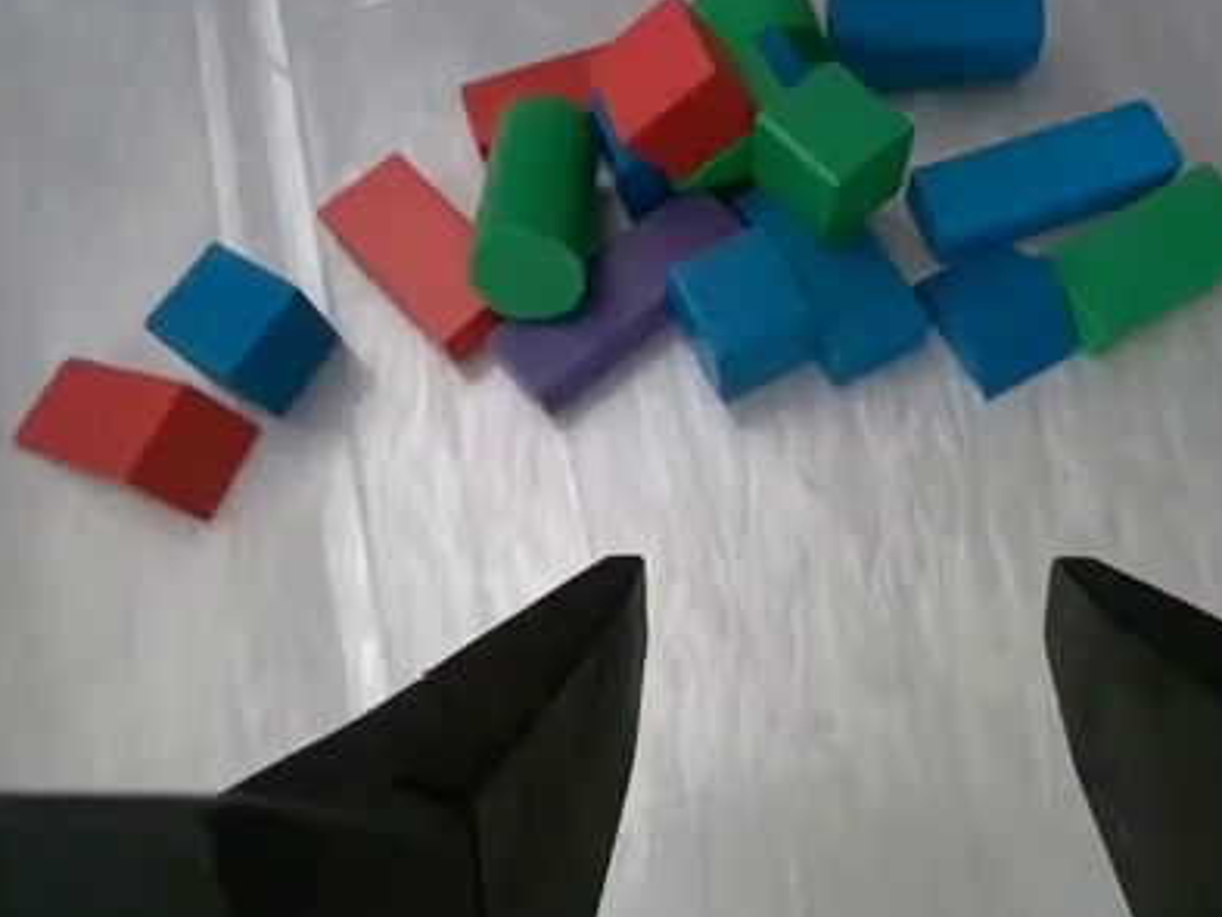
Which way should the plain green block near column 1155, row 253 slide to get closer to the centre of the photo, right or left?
left

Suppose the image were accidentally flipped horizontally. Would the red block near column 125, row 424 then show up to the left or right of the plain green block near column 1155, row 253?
right

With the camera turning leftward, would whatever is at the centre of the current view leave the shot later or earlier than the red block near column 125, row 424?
earlier

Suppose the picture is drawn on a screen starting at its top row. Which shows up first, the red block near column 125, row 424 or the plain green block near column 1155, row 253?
the plain green block

